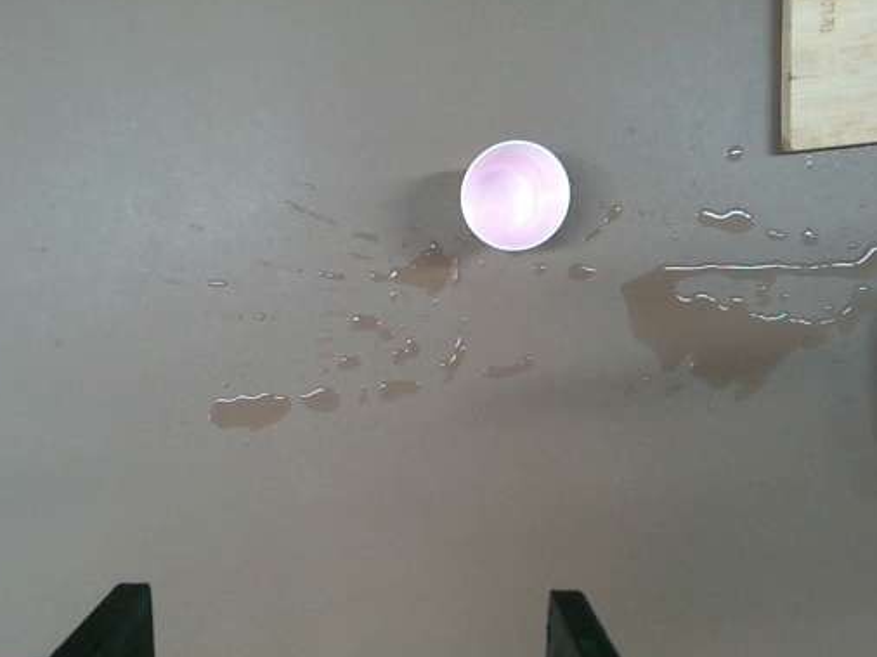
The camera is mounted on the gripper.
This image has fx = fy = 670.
Prompt: I'm curious how wide the cup at <513, 193> is. [millimeters] Tell me briefly.
Response: Around 79 mm, I'd say.

